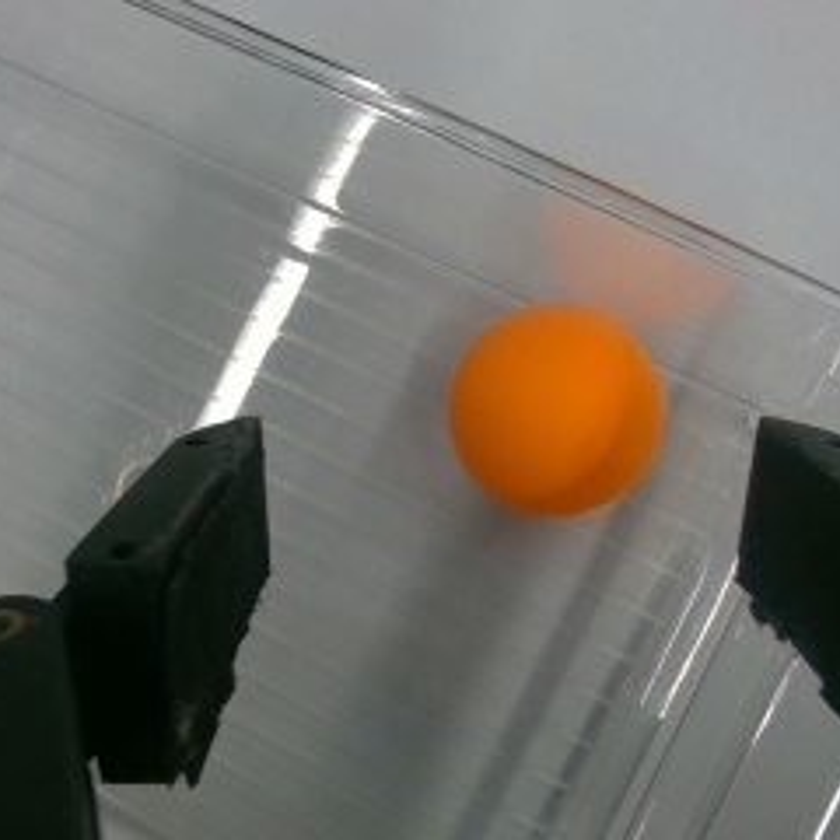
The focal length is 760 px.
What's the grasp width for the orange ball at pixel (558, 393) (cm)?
4 centimetres.

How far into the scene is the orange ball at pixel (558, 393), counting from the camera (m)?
0.13 metres.

